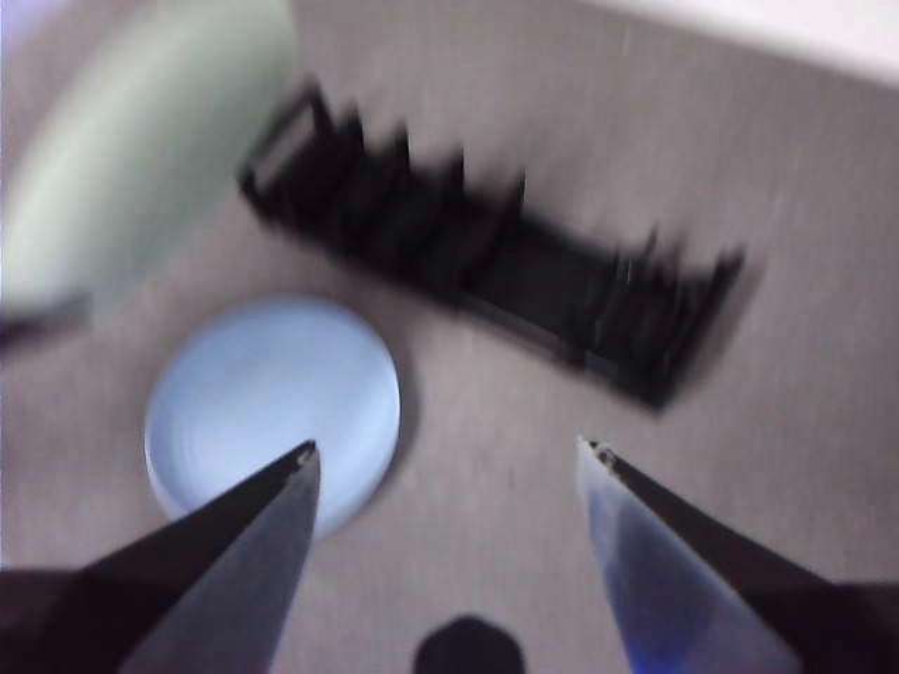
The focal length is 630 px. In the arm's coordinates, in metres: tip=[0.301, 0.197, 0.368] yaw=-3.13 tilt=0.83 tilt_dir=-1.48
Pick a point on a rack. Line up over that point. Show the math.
Rack: at (490, 273)
Where the gripper would land: (493, 589)
Offset right in the image ≈ 0.001 m
Offset up in the image ≈ 0.253 m
Image right, in the arm's axes = (cos(yaw), sin(yaw)) = (cos(-3.13), sin(-3.13)) = (-1.000, -0.012)
Image up, in the arm's axes = (-sin(yaw), cos(yaw)) = (0.012, -1.000)
Move = offset right × image right + offset up × image up = 0.001 × (-1.000, -0.012) + 0.253 × (0.012, -1.000) = (0.002, -0.253) m
Goal = tip + move = (0.301, 0.197) + (0.002, -0.253) = (0.303, -0.056) m
Length of the move = √(0.002² + (-0.253)²) = 0.253 m
Lined up before the move (within 0.02 m)? 0.253 ≥ 0.02, so no
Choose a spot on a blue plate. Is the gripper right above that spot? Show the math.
Blue plate: at (274, 409)
Where the gripper would land: (493, 589)
Offset right in the image ≈ -0.176 m
Offset up in the image ≈ 0.135 m
Image right, in the arm's axes = (cos(yaw), sin(yaw)) = (cos(-3.13), sin(-3.13)) = (-1.000, -0.012)
Image up, in the arm's axes = (-sin(yaw), cos(yaw)) = (0.012, -1.000)
Move = offset right × image right + offset up × image up = -0.176 × (-1.000, -0.012) + 0.135 × (0.012, -1.000) = (0.178, -0.133) m
Goal = tip + move = (0.301, 0.197) + (0.178, -0.133) = (0.479, 0.064) m
Length of the move = √(0.178² + (-0.133)²) = 0.222 m
Lined up (within 0.02 m)? 0.222 ≥ 0.02, so no
